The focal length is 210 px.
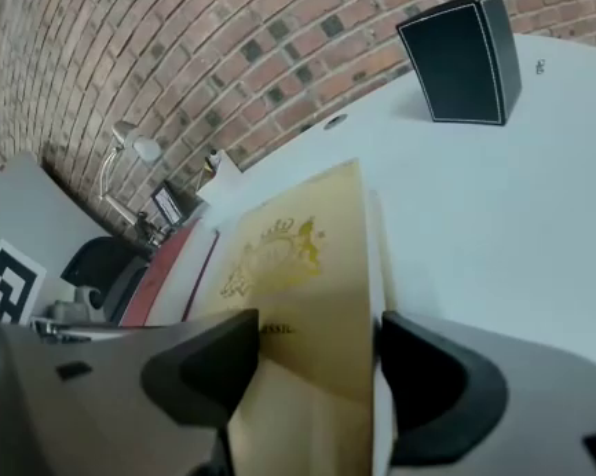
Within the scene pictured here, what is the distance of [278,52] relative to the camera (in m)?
0.352

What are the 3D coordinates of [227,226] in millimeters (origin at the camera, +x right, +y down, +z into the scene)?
(-132, -20, 385)

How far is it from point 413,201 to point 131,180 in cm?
87.0

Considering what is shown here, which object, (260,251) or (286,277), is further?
(260,251)

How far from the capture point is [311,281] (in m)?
0.106

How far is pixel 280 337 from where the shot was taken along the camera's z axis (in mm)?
101

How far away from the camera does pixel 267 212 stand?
0.511ft

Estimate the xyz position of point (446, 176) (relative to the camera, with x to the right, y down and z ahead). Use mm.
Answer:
(129, -51, 149)

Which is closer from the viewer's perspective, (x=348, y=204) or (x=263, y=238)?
(x=348, y=204)

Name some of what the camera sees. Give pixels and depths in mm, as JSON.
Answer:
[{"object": "gold book", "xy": [311, 260], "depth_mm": 111}]

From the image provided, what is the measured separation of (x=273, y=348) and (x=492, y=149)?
22.6cm

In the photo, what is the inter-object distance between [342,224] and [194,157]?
0.607 meters

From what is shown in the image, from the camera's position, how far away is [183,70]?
38.2 centimetres

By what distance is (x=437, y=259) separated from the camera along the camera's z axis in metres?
0.123

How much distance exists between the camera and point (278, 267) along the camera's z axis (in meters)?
0.122

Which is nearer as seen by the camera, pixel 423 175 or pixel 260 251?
pixel 260 251

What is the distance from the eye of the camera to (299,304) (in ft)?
0.343

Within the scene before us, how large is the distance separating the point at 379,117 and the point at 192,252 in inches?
14.49
